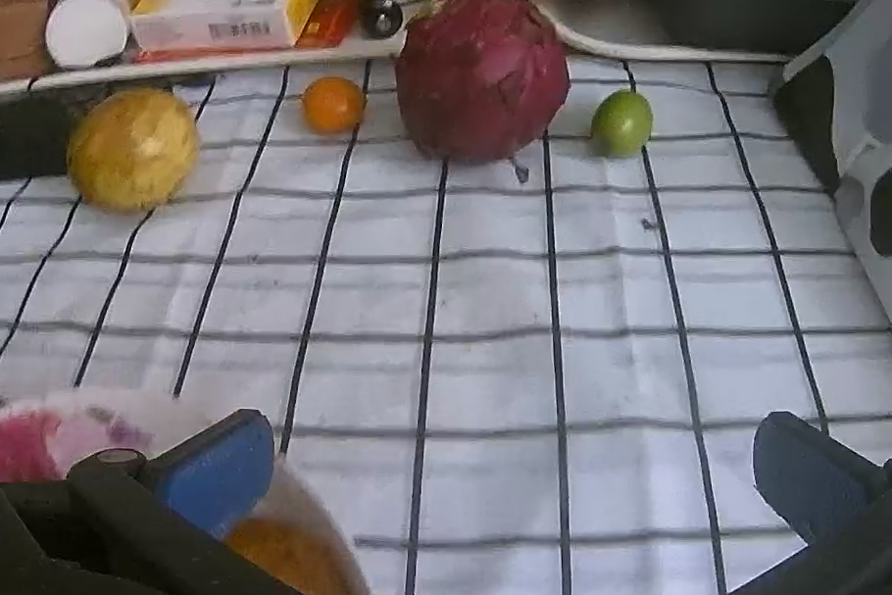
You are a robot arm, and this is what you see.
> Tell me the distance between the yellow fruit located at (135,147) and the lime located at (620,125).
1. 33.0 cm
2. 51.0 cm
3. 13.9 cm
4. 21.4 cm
4. 21.4 cm
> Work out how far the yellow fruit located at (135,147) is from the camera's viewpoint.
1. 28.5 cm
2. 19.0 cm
1. 28.5 cm
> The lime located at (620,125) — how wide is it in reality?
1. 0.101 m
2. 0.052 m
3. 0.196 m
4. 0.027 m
4. 0.027 m
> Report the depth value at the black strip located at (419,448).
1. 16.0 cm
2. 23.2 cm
2. 23.2 cm
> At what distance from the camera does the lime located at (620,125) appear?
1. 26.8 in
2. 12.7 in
2. 12.7 in
